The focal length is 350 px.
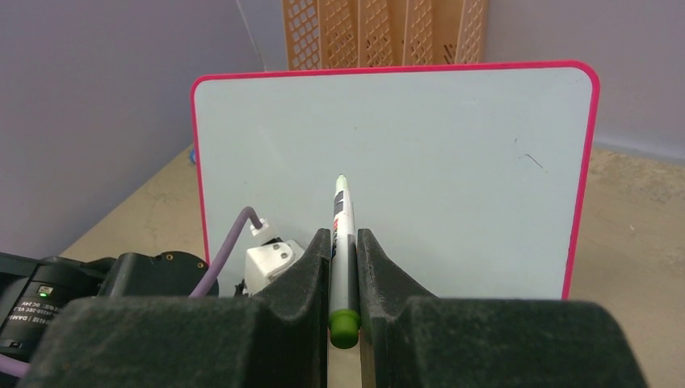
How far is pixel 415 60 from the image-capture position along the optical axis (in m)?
0.565

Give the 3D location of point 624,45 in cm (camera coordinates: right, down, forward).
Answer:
(37.4, -21.0, 47.1)

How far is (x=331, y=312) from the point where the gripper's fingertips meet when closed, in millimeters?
52

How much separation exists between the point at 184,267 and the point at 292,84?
0.705ft

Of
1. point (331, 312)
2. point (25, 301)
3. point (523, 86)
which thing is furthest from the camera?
point (523, 86)

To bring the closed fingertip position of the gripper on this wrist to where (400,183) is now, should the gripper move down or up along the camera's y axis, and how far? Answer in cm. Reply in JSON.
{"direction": "up", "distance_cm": 3.2}

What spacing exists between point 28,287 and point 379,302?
28.6cm

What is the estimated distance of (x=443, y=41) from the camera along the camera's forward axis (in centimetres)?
59.4

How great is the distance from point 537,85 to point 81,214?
78.7cm

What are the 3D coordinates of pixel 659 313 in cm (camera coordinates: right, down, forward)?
(35.2, 12.8, 39.3)

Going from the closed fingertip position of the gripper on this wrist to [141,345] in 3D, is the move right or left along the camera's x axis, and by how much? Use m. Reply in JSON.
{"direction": "left", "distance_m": 0.017}

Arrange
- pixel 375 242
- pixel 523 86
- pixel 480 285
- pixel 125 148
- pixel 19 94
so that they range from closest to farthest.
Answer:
pixel 375 242 → pixel 523 86 → pixel 480 285 → pixel 19 94 → pixel 125 148

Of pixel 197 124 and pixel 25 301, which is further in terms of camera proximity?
pixel 197 124

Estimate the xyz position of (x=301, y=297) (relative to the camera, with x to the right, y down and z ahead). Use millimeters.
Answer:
(-11, 22, 78)

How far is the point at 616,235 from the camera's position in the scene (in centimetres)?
46.3

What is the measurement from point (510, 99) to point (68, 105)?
2.314 feet

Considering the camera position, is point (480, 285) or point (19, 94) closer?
point (480, 285)

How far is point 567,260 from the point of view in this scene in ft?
1.089

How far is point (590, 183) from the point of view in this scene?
526 millimetres

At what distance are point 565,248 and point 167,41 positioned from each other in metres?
0.788

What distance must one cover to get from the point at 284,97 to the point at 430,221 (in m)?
0.200

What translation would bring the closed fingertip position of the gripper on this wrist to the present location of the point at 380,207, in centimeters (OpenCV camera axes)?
(3.4, -0.8, 21.9)

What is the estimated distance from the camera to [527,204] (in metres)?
0.331

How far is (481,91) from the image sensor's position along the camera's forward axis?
0.319 m

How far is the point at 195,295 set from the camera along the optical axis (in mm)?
231

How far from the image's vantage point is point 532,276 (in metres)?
0.345

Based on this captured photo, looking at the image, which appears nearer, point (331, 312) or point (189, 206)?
point (331, 312)
